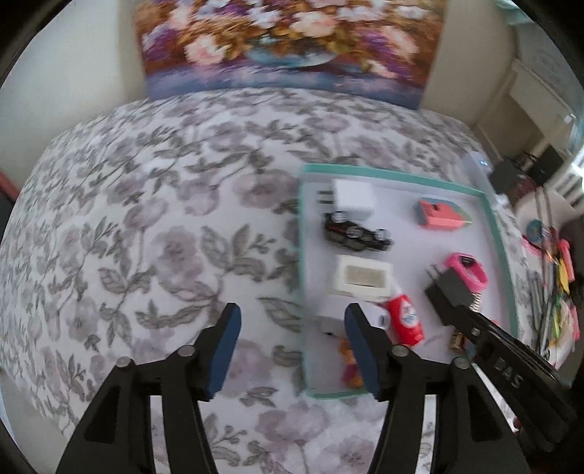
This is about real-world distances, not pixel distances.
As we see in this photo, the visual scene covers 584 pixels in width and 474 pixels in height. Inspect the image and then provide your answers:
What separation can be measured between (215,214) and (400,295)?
0.211 meters

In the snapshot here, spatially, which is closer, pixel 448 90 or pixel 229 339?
pixel 229 339

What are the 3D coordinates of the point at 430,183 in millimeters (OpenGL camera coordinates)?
(185, 89, -246)

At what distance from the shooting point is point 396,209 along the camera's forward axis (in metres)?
0.249

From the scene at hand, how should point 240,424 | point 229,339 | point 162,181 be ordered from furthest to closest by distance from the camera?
1. point 162,181
2. point 240,424
3. point 229,339

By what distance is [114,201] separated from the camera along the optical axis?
0.794ft

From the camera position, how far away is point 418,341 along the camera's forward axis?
174mm

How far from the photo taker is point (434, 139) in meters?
0.324

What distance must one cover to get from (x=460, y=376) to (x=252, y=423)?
18.6 cm

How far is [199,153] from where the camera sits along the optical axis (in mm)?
274

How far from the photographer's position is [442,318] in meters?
0.195

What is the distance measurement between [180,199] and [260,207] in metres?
0.102

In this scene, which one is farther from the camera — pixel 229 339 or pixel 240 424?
pixel 240 424

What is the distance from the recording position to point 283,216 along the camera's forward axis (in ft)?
0.792

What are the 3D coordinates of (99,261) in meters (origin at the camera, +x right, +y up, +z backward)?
(-0.245, -0.014, -0.209)

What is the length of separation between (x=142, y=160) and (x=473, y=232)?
1.673 ft

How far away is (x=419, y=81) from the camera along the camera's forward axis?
298 mm

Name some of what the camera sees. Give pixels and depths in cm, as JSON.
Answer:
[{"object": "cloth", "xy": [146, 219], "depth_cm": 23.3}]
